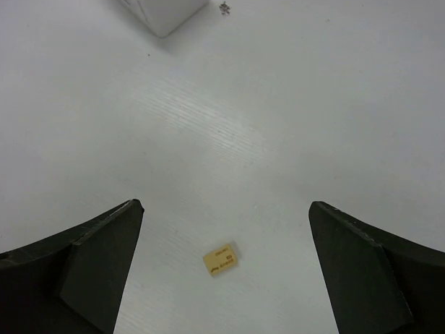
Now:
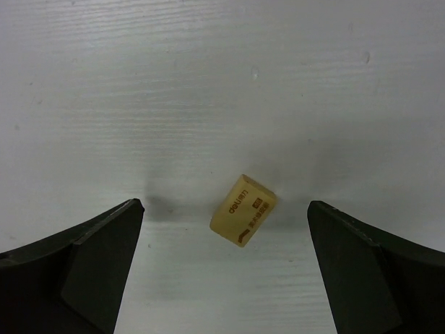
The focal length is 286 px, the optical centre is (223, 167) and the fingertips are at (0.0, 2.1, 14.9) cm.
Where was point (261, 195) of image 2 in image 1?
[232, 254]
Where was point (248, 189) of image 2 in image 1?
[228, 248]
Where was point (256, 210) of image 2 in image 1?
[227, 260]
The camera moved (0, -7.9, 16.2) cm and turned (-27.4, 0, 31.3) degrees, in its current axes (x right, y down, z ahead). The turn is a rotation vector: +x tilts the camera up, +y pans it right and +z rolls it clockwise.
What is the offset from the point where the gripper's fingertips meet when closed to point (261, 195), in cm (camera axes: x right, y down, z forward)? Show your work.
Same point in image 1: (232, 254)
Lens distortion: small
With the camera's turn undone = (232, 254) rotated by (27.4, 0, -31.3) degrees = (238, 104)
Disparity in y = 104 - 195 = -91 px
Pixels from centre = 104 - 167 = -63 px
Depth = (focal length * move down - pixels from centre * move ahead) / disparity = (286 * (-7.9) - (-63) * 16.2) / (-91) = (-2259.4 - (-1020.6)) / (-91) = -1238.8 / (-91) = 13.6 cm
Right of the camera = (x - centre x) * depth / focal length = (261 - 223) * 13.6 / 286 = 1.8 cm
Down from the camera = (y - centre y) * depth / focal length = (195 - 167) * 13.6 / 286 = 1.3 cm
From the fingertips = (right, down, depth) - fingertips = (1.8, 1.3, 13.6) - (0.0, 2.1, 14.9) = (1.8, -0.8, -1.3) cm
Would closing now pinch that exact spot? maybe
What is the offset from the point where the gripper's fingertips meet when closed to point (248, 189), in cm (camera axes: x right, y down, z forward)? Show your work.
Same point in image 1: (228, 248)
Lens distortion: small
With the camera's turn undone = (228, 248) rotated by (27.4, 0, -31.3) degrees = (232, 101)
Disparity in y = 101 - 189 = -88 px
Pixels from centre = 101 - 167 = -66 px
Depth = (focal length * move down - pixels from centre * move ahead) / disparity = (286 * (-7.9) - (-66) * 16.2) / (-88) = (-2259.4 - (-1069.2)) / (-88) = -1190.2 / (-88) = 13.5 cm
Right of the camera = (x - centre x) * depth / focal length = (248 - 223) * 13.5 / 286 = 1.2 cm
Down from the camera = (y - centre y) * depth / focal length = (189 - 167) * 13.5 / 286 = 1.0 cm
From the fingertips = (right, down, depth) - fingertips = (1.2, 1.0, 13.5) - (0.0, 2.1, 14.9) = (1.2, -1.1, -1.4) cm
Would closing now pinch that exact spot? maybe
